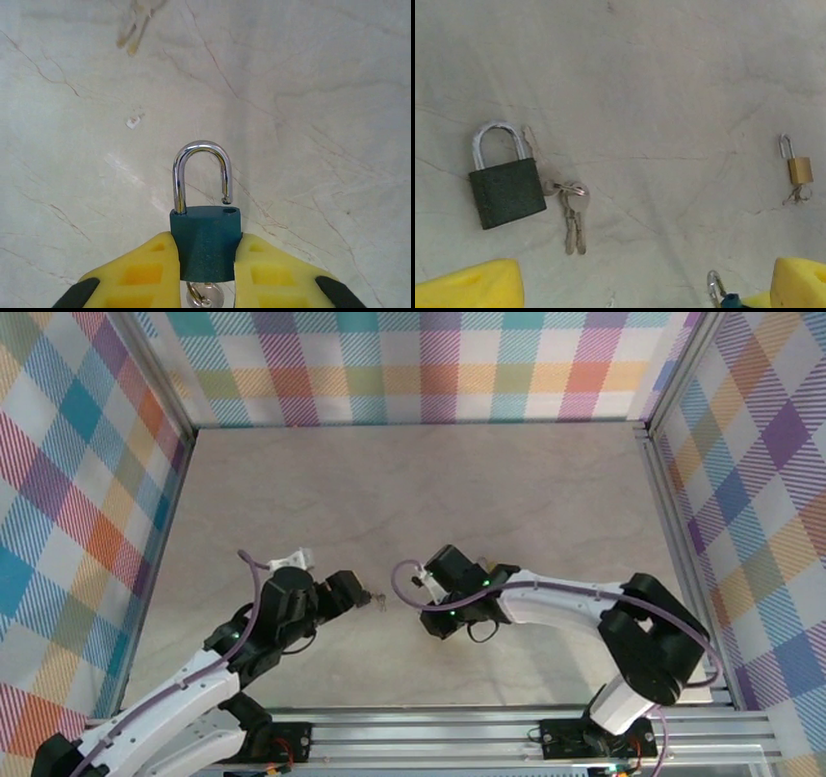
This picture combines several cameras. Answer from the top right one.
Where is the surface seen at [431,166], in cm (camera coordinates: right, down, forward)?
(-8.6, 0.6, 19.3)

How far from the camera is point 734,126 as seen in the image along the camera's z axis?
1.102 ft

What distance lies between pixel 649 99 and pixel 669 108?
0.019 meters

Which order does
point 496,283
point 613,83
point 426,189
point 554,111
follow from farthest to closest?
point 613,83 > point 554,111 > point 426,189 > point 496,283

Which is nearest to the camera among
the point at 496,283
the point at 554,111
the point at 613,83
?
the point at 496,283

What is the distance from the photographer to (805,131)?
16.07 inches

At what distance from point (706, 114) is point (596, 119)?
104mm

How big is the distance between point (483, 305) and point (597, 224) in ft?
0.549

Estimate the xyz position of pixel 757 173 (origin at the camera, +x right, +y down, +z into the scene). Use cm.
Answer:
(11.6, 1.6, 34.4)

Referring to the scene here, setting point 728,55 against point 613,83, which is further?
point 728,55

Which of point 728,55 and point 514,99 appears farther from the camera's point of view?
point 728,55

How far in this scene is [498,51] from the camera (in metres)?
0.220

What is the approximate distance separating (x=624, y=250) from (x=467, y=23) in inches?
6.11

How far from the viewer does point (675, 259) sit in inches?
10.81

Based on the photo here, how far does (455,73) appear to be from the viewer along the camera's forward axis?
0.673 ft

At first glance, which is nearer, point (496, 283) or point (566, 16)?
point (496, 283)

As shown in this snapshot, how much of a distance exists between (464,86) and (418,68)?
0.022 metres

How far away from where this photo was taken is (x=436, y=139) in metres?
0.195

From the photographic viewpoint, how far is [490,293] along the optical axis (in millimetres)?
79

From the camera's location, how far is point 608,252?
0.244 m

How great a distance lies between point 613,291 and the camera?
0.794ft

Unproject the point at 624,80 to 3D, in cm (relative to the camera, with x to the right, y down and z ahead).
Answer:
(0.3, -4.9, 27.1)

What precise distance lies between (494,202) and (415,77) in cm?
6.9
